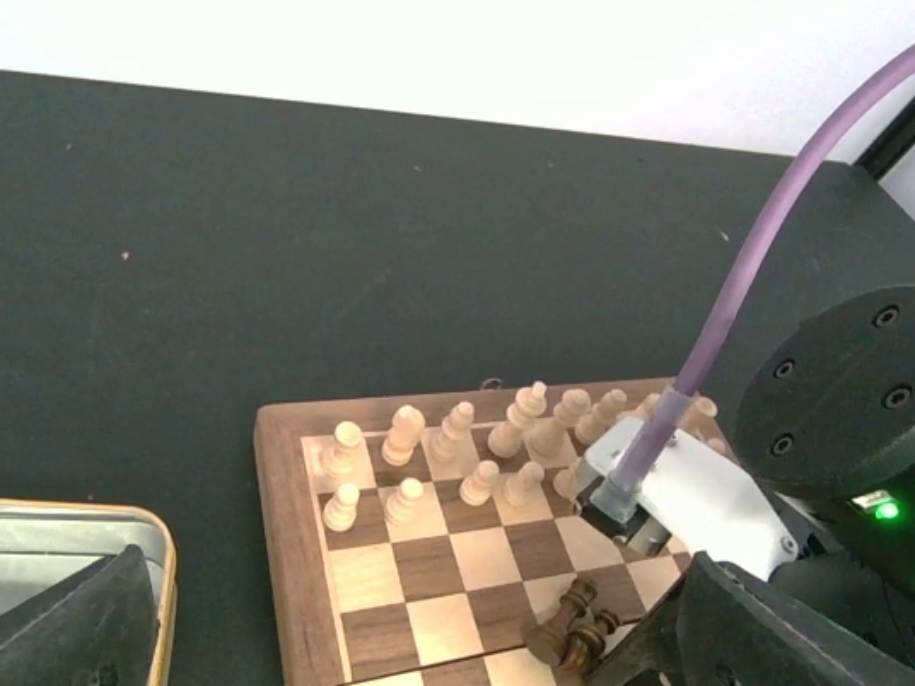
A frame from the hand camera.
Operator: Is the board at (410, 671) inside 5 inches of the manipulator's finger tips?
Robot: No.
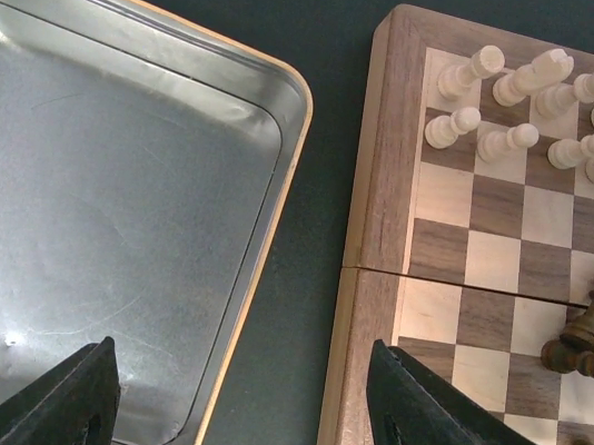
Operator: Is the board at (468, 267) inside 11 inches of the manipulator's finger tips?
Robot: Yes.
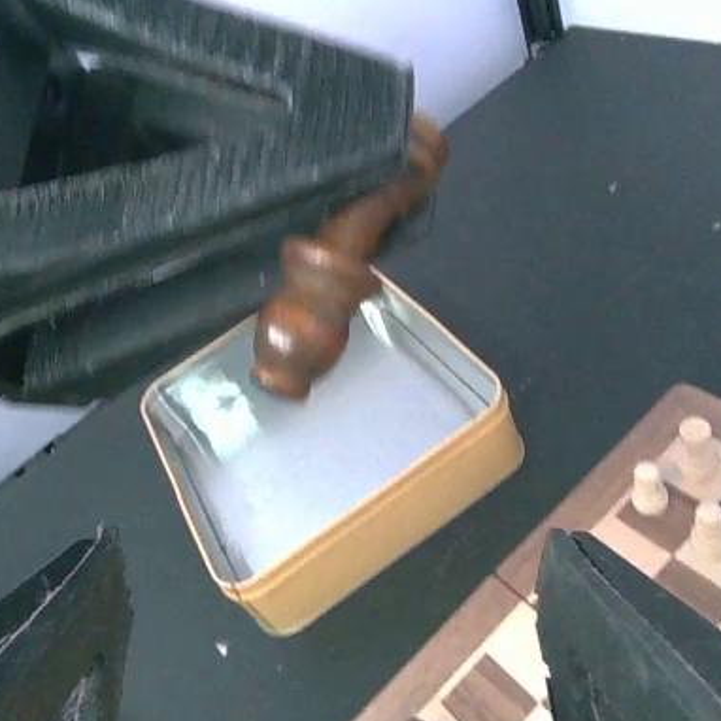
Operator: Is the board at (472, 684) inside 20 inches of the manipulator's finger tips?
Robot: Yes.
